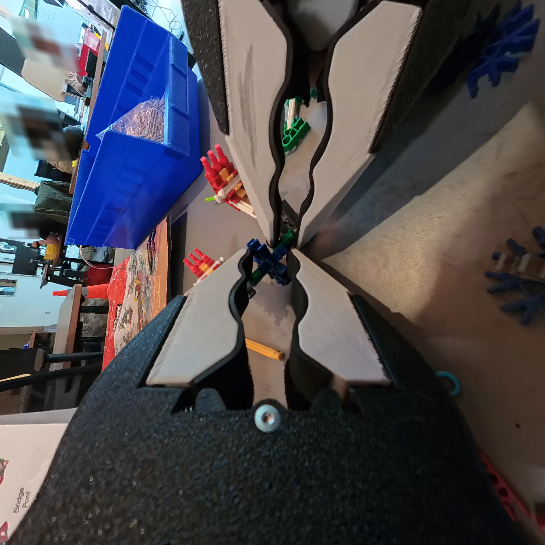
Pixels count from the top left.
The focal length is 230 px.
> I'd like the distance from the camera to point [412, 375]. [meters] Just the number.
0.064
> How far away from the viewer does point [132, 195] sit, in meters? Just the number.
0.307
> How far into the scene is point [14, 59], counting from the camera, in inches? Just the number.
62.9
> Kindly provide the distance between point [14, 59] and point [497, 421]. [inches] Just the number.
113.0
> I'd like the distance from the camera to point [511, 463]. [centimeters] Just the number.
8.3
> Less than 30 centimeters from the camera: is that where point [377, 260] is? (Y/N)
Y.
